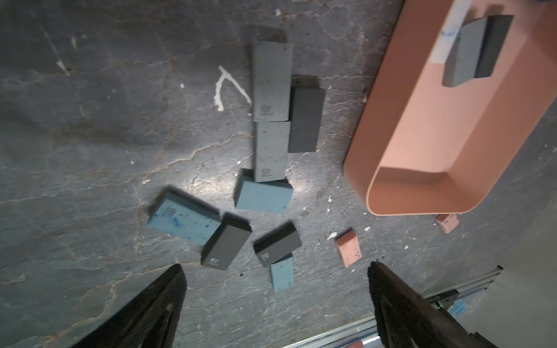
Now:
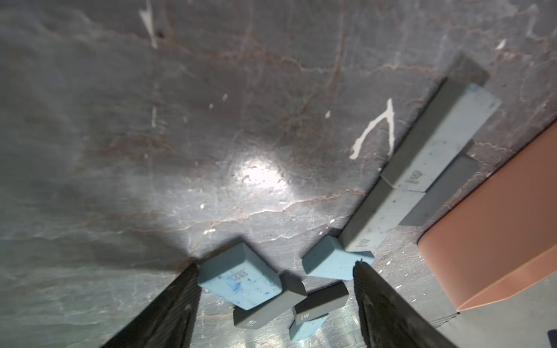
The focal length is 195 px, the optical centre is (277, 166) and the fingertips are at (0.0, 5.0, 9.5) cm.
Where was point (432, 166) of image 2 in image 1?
[274, 99]
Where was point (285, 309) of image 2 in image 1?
[240, 246]
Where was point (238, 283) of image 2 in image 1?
[175, 218]
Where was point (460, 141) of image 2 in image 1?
[282, 77]
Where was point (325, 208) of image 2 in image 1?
[225, 152]
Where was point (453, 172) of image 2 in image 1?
[301, 101]
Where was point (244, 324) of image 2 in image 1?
[208, 263]
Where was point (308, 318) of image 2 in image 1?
[271, 259]
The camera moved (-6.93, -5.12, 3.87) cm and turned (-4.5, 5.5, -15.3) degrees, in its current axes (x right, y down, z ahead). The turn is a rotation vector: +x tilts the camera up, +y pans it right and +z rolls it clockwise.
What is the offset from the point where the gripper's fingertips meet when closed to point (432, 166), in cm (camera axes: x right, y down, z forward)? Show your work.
Same point in image 1: (274, 99)
Lens distortion: small
Corrected for the turn = (274, 99) rotated by (4.5, -5.5, 15.3) degrees = (276, 81)
Disparity in x = 276 − 432 = -156 px
Pixels from centre = 276 − 277 = -1 px
Depth = (focal length × move right − pixels from centre × move ahead) ÷ disparity = (195 × (-6.93) − (-1) × 3.87) ÷ (-156) = (-1351.35 − (-3.87)) ÷ (-156) = -1347.48 ÷ (-156) = 8.6 cm
Right of the camera = (x − centre x) × depth ÷ focal length = (432 − 277) × 8.6 ÷ 195 = 6.8 cm
Down from the camera = (y − centre y) × depth ÷ focal length = (166 − 166) × 8.6 ÷ 195 = 0.0 cm
From the fingertips = (right, down, depth) − fingertips = (6.8, 0.0, 8.6) − (0.0, 5.0, 9.5) = (6.8, -5.0, -0.9) cm
If I closed now, would that point be between the fingertips? no
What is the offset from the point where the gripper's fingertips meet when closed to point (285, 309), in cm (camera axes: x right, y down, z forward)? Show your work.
Same point in image 1: (240, 246)
Lens distortion: small
Corrected for the turn = (240, 246) rotated by (4.5, -5.5, 15.3) degrees = (204, 216)
Disparity in y = 216 − 309 = -93 px
Pixels from centre = 216 − 166 = 50 px
Depth = (focal length × move down − pixels from centre × move ahead) ÷ disparity = (195 × (-5.12) − 50 × 3.87) ÷ (-93) = (-998.4 − 193.5) ÷ (-93) = -1191.9 ÷ (-93) = 12.8 cm
Right of the camera ≈ 0.5 cm
Down from the camera ≈ 8.8 cm
From the fingertips = (right, down, depth) − fingertips = (0.5, 8.8, 12.8) − (0.0, 5.0, 9.5) = (0.5, 3.8, 3.3) cm
If I closed now, would that point be between the fingertips? no
